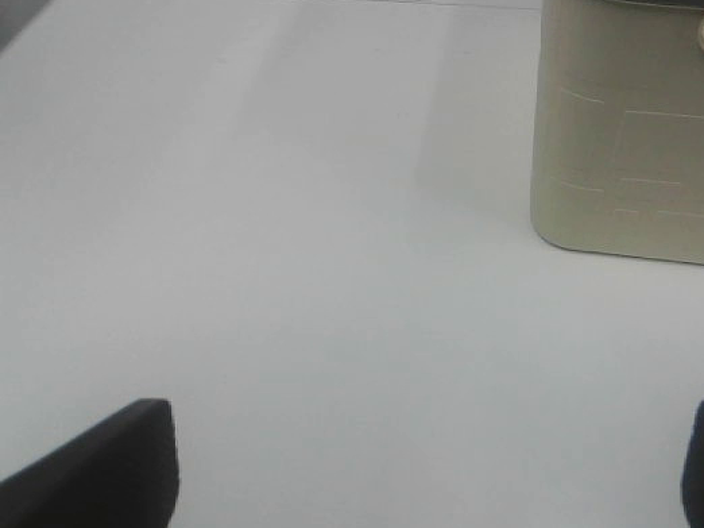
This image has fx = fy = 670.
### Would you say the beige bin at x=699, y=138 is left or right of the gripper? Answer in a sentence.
Compared with the jaws, the beige bin is off to the right.

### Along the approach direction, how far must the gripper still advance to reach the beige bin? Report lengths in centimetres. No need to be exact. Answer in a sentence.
The fingertips would draw level with the beige bin after a forward move of 27 centimeters.

